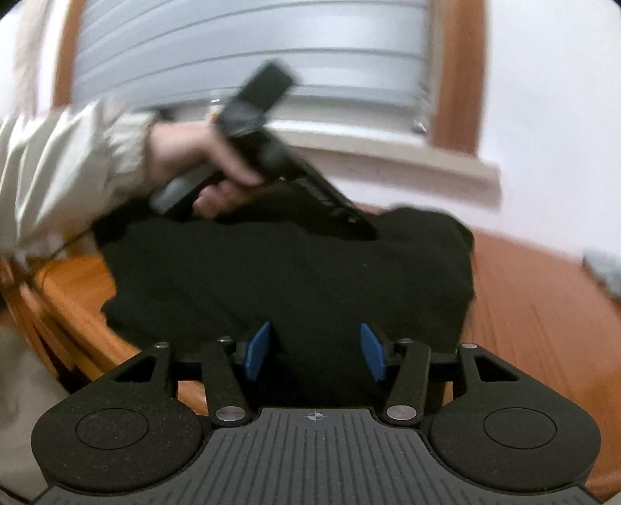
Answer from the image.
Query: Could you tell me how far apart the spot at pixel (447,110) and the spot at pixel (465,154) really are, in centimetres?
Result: My estimate is 6.8 centimetres.
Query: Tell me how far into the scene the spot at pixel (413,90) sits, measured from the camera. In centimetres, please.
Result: It's about 40.4 centimetres away.
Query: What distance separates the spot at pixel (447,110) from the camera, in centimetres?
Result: It's about 34.6 centimetres away.
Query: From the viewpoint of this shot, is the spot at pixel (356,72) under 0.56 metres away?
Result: Yes
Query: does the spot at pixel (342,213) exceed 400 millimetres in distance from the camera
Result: No
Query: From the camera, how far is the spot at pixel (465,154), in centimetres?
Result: Close to 36.3 centimetres.
